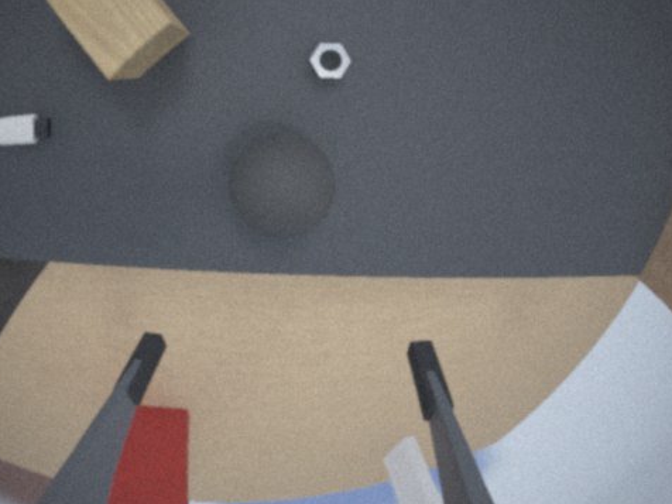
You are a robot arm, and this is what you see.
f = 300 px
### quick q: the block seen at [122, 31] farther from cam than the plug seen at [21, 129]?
Nope

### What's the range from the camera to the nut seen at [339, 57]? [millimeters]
144mm

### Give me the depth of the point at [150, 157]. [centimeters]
15.0cm

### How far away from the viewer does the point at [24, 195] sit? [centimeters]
12.8cm

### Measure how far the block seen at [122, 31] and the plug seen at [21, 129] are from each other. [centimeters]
10.7cm

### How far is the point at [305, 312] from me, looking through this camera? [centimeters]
115.9cm

